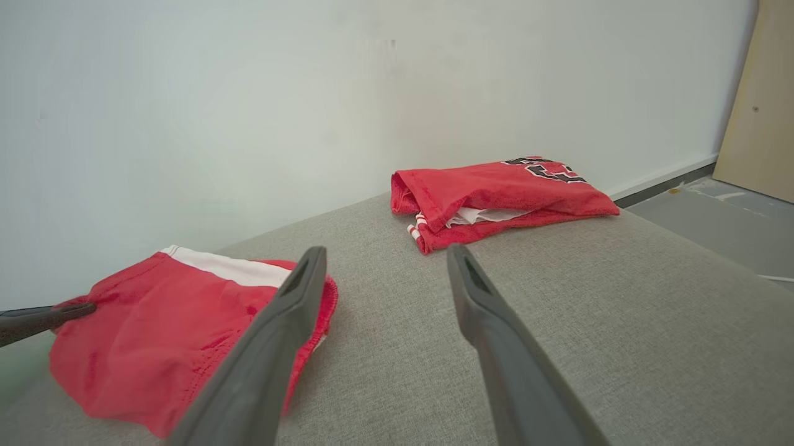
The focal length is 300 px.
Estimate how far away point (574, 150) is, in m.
0.721
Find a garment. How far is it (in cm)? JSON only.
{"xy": [155, 334], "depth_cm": 23.4}
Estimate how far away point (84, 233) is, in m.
0.530
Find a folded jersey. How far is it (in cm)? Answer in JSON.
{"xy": [495, 192], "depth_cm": 29.2}
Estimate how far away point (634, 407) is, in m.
0.162
